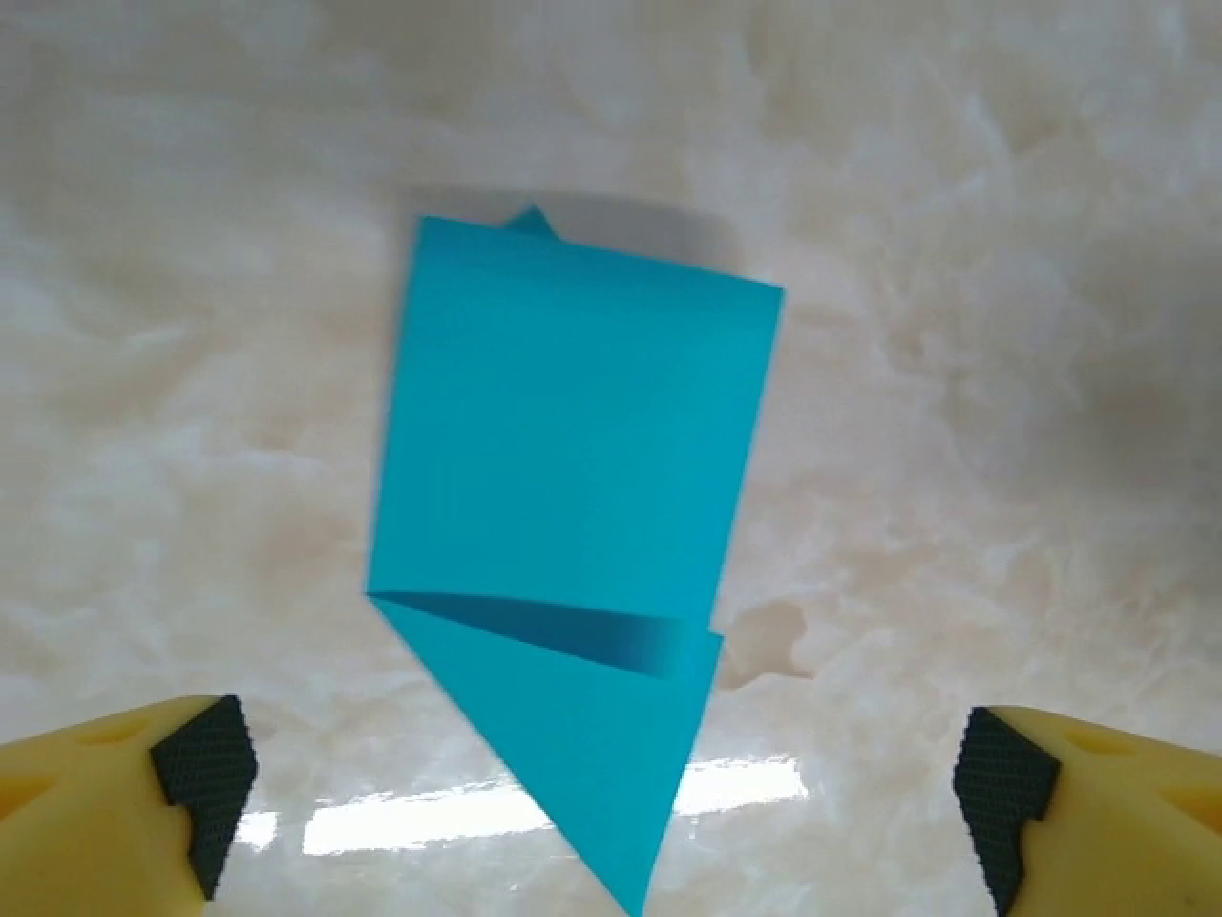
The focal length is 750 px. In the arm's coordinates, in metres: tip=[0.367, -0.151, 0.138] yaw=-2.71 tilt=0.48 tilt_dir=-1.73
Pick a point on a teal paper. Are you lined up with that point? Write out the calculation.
Teal paper: pixel (579, 386)
Spot straight below the gripper: (481, 558)
Error right in the picture ≈ 0.025 m
Error up in the picture ≈ 0.048 m
Picture right, in the arm's axes = (cos(yaw), sin(yaw)) = (cos(-2.71), sin(-2.71)) = (-0.908, -0.418)
Picture up, in the arm's axes = (-sin(yaw), cos(yaw)) = (0.418, -0.908)
Move = error right × picture right + error up × picture up = 0.025 × (-0.908, -0.418) + 0.048 × (0.418, -0.908) = (-0.003, -0.054) m
Goal = tip + move = (0.367, -0.151) + (-0.003, -0.054) = (0.364, -0.205) m
Distance to move = √((-0.003)² + (-0.054)²) = 0.054 m
Lined up (within 0.02 m)? 0.054 ≥ 0.02, so no
